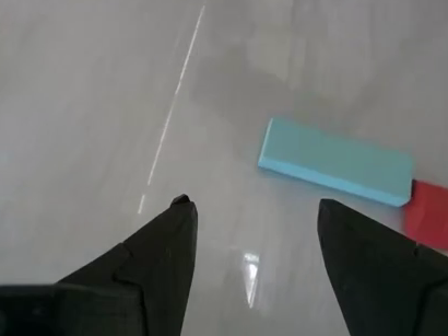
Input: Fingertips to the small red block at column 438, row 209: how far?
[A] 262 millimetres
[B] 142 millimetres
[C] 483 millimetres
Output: [B] 142 millimetres
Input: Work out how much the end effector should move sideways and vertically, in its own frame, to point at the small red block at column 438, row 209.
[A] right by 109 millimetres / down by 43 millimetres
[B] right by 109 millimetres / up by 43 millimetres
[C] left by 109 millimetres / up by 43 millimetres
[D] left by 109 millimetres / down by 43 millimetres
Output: [A] right by 109 millimetres / down by 43 millimetres
